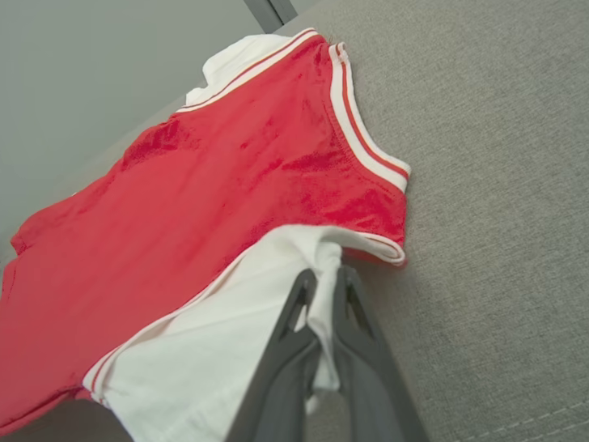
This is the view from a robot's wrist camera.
Input: Relative to the camera, is the point at (413, 36) nearer than the point at (66, 105)? Yes or no?
Output: yes
Input: At what distance from the camera does the point at (406, 165) appear? (in mm)
Output: 231
Input: How far away does the point at (341, 177) sit from the point where this was shot? (in mm)
Output: 247
